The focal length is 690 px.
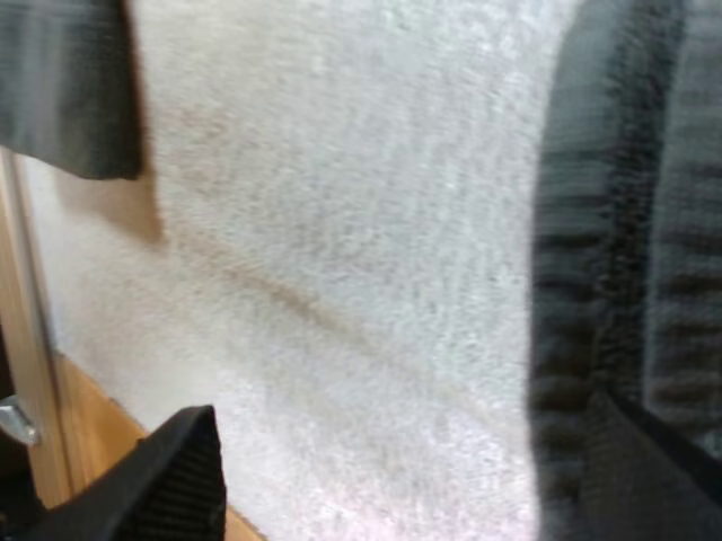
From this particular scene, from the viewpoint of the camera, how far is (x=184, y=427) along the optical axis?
0.090 meters

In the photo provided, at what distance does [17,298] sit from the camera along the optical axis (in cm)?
54.1

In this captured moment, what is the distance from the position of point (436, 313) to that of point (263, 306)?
0.101m

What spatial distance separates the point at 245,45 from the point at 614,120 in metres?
0.154

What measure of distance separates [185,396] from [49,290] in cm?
19.4

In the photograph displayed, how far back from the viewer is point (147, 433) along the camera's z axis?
0.435m

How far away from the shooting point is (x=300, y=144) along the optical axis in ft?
0.821

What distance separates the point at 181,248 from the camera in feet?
1.116

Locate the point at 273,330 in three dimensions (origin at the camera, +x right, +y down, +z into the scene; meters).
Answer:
(-0.042, 0.022, 0.299)

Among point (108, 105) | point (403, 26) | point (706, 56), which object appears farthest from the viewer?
point (108, 105)

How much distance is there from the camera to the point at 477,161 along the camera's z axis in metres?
0.194

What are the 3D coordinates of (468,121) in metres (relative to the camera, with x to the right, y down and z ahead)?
(0.028, -0.045, 0.193)

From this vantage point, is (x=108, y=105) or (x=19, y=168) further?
(x=19, y=168)

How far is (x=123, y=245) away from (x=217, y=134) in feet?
0.433

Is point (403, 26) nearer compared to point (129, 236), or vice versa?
point (403, 26)

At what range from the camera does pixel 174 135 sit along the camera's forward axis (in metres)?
0.315

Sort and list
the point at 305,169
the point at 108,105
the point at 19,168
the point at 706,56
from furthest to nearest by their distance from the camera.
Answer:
1. the point at 19,168
2. the point at 108,105
3. the point at 305,169
4. the point at 706,56

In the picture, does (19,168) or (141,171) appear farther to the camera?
(19,168)

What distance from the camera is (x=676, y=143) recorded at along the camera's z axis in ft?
0.487

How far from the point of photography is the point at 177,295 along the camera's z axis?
357 mm

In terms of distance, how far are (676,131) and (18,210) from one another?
47.8 cm

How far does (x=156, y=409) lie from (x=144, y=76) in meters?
0.199

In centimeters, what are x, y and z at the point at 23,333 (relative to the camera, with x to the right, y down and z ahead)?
(-27.9, 4.2, 55.8)
